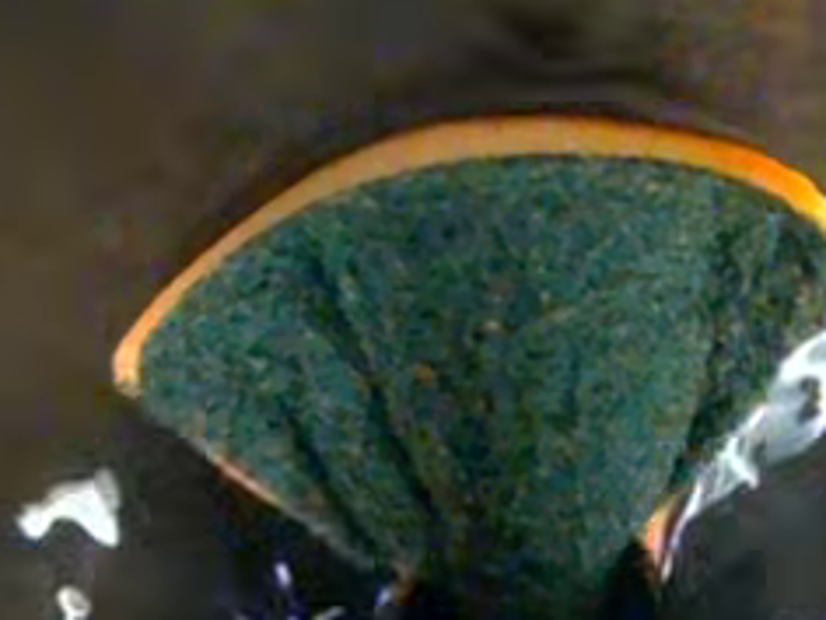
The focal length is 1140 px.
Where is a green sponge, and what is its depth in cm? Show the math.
Position in the image: (467, 362)
Endpoints: (324, 536), (608, 158)
Apparent size = sqrt((608 - 324)^2 + (536 - 158)^2) = 473 px
Physical size ≈ 4.0 cm
Distance = focal length * physical size / apparent size = 1140 * 4.0 / 473 = 9.6 cm
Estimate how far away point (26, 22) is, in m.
0.103
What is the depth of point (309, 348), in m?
0.095
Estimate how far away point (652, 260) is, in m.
0.092
